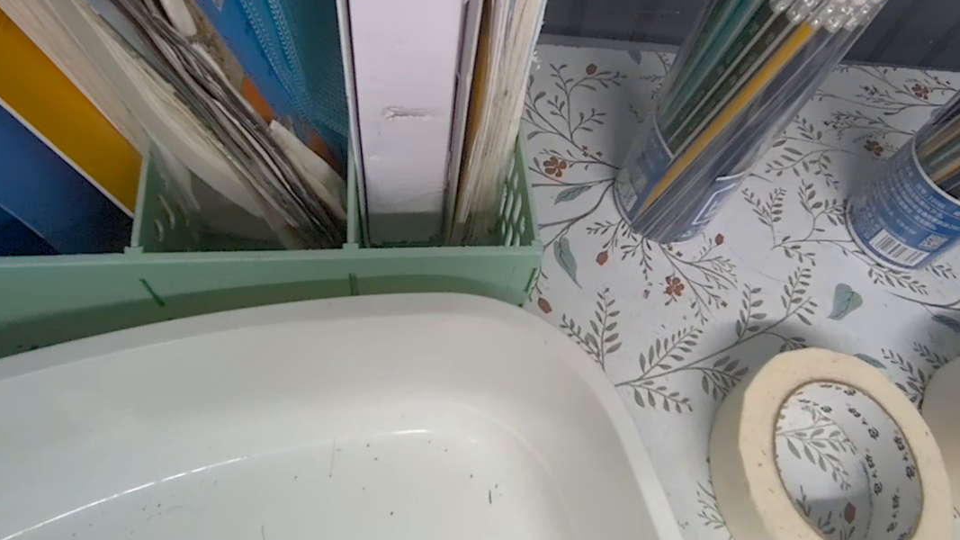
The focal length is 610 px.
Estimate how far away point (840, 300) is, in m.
0.39
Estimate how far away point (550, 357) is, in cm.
24.6
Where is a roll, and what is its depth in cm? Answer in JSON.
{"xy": [825, 460], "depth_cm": 33.8}
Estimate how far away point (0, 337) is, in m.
0.26
